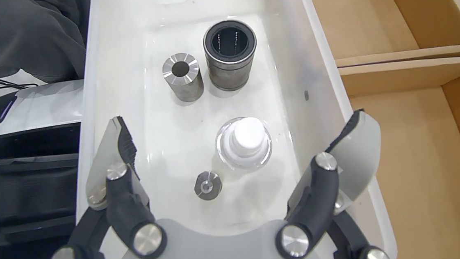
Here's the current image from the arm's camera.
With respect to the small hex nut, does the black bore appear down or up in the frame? up
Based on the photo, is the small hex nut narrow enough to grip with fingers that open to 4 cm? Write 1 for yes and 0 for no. 1
